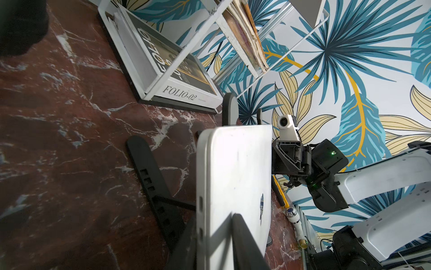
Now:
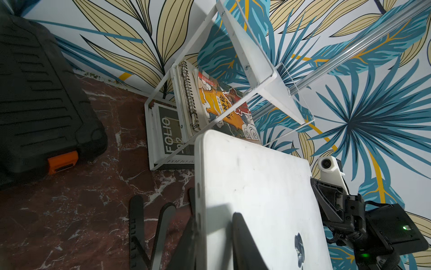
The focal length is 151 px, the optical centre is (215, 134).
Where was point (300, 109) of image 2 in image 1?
[278, 47]
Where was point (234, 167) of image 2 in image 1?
moved
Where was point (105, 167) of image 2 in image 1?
[53, 82]
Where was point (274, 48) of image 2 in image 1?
out of view
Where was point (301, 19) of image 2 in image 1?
out of view
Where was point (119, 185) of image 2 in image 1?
[96, 117]
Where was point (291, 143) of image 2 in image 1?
[273, 85]
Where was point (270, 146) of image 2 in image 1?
[252, 94]
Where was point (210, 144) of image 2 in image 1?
moved
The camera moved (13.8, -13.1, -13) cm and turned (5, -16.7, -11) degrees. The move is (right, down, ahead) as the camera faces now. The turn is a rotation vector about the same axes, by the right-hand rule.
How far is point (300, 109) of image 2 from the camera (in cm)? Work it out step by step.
In image 1: (278, 47)
Lens distortion: small, but non-square pixels can throw off triangulation
Depth ≈ 76.7 cm
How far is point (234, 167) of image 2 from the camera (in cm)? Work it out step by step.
In image 1: it moved, so can't triangulate
Depth ≈ 11.1 cm
